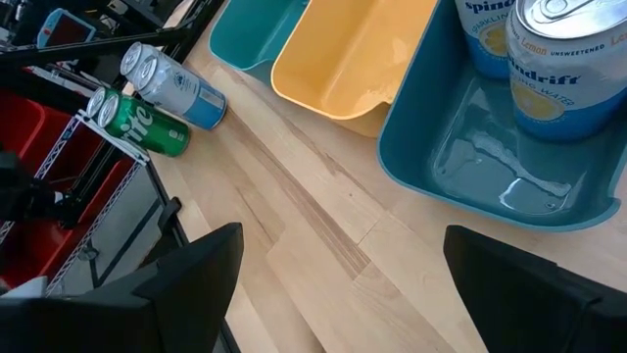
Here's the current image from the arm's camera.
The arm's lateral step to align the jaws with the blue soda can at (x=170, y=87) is 20 centimeters to the left.
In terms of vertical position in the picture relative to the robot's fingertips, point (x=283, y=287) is further down.
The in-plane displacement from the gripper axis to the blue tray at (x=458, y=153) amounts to 12 centimeters to the right and 2 centimeters down.
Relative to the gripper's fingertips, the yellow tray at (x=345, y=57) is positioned 3 centimeters to the right, 6 centimeters up and 32 centimeters forward.
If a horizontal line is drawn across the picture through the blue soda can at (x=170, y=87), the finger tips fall below it.
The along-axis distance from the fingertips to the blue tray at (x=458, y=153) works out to 18 centimeters.
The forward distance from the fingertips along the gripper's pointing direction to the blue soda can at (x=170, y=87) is 34 centimeters.
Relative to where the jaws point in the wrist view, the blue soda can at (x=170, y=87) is 2 centimeters up.
